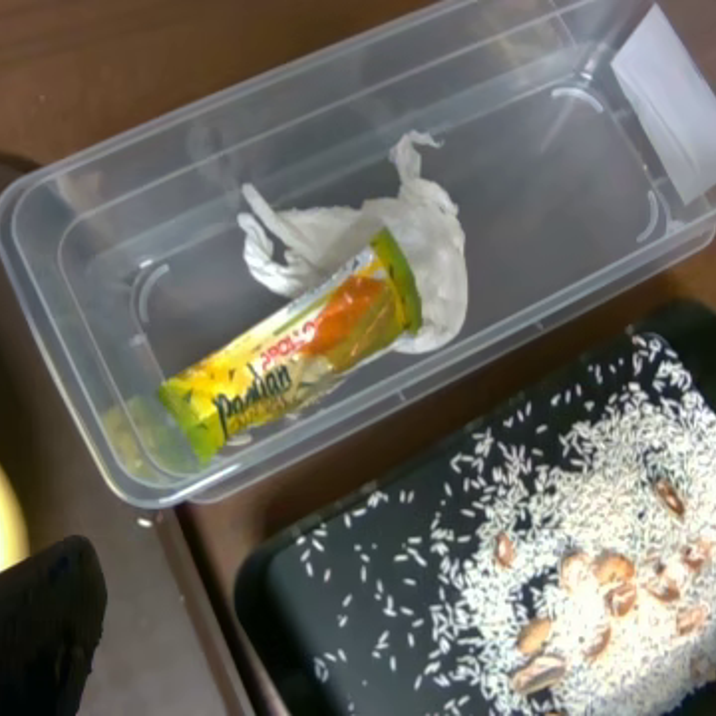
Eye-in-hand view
(1) Please compute the straight-line distance between the green-and-orange snack wrapper near (261, 378) and the white tissue near (323, 235). In centimeters, please. Round it.
Solution: 8
(2) Give your best guess for how wide the green-and-orange snack wrapper near (261, 378) is. In centimeters, please. Round it.
Solution: 4
(3) What depth does the camera see the black tray near (283, 609) at? In centimeters, please. Round it.
Solution: 32
(4) How much does the green-and-orange snack wrapper near (261, 378) measure along its longest side? In centimeters, please. Round it.
Solution: 13
